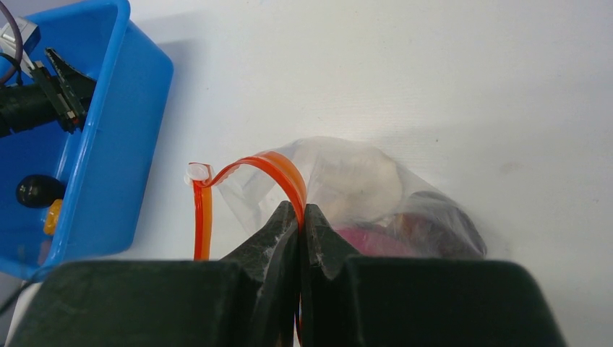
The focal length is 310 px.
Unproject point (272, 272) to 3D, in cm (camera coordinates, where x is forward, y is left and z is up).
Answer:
(7.2, 0.7, -2.3)

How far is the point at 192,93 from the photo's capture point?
1.667ft

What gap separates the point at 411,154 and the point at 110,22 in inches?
18.66

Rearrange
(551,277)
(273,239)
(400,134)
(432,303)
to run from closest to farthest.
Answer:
(432,303) → (273,239) → (551,277) → (400,134)

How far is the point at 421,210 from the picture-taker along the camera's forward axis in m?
0.323

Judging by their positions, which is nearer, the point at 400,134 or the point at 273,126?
the point at 400,134

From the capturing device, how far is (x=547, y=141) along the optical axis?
0.304m

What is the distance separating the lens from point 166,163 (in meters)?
0.496

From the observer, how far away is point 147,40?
46.3cm

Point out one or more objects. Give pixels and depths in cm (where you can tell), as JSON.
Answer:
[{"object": "zip-top bag", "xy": [426, 210], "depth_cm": 32.1}, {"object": "zipper", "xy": [253, 163]}]

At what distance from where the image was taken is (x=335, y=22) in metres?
0.431

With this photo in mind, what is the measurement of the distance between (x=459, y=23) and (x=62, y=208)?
52.1 cm

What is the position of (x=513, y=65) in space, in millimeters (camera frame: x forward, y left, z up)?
(331, -225, 115)

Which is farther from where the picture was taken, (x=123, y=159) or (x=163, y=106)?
(x=163, y=106)

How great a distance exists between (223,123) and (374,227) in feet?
0.891

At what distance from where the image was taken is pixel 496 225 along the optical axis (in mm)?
305

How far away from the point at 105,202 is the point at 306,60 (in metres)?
0.336

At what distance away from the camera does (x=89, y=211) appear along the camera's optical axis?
0.396 metres
